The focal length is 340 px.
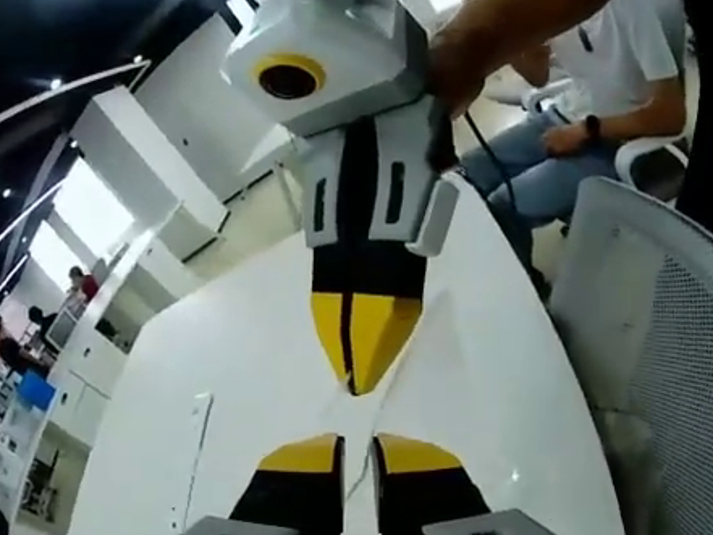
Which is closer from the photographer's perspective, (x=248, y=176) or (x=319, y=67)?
(x=319, y=67)

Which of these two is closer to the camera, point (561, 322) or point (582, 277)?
point (582, 277)

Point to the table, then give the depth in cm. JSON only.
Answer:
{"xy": [230, 356], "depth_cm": 65.6}

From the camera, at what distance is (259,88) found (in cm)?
12.4

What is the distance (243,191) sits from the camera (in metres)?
5.22

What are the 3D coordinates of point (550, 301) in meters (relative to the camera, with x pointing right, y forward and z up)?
(0.235, 0.365, -0.040)

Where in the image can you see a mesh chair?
(699, 372)

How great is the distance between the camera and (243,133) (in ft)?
15.07

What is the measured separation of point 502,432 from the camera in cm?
29.4

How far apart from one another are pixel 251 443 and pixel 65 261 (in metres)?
7.05

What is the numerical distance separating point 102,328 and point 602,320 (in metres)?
3.85

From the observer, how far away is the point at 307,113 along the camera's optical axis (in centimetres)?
14.8

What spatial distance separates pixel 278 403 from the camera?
0.49 m

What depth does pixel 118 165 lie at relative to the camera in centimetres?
370.7

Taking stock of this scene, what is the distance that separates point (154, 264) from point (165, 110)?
2.94 m

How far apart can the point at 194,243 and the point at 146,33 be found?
306.9 centimetres

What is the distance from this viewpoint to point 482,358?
1.217 feet

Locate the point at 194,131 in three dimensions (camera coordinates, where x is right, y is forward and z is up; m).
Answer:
(-2.452, 4.509, 2.086)

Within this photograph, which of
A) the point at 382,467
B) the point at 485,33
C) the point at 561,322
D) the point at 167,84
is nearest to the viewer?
the point at 382,467
